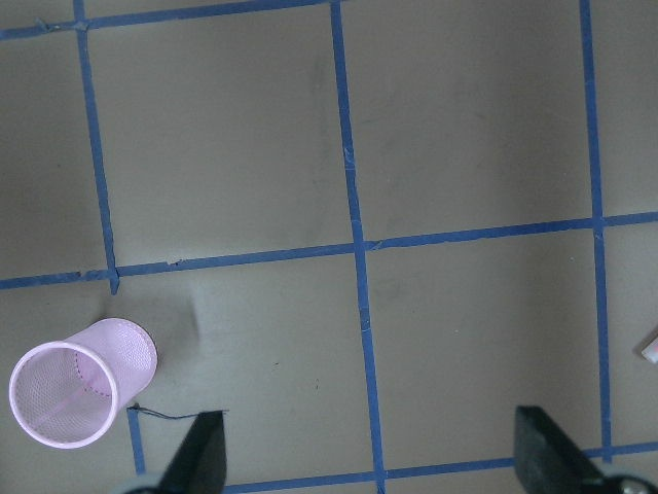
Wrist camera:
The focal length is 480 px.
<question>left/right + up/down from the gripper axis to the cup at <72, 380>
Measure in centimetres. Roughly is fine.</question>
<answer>left by 26, then down by 10</answer>
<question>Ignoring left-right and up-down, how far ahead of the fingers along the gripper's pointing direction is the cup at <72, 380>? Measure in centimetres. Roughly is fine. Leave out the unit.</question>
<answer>29</answer>
